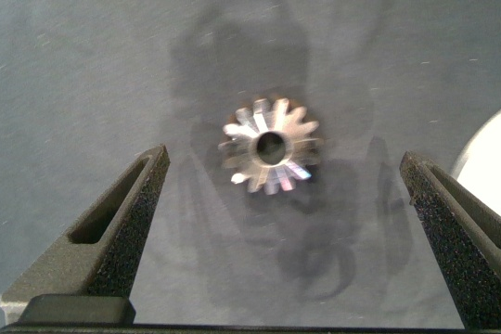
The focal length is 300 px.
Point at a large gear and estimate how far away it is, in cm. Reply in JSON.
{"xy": [269, 148], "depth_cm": 13.5}
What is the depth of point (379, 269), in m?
0.186
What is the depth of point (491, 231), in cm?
8.7
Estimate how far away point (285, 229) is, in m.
0.172
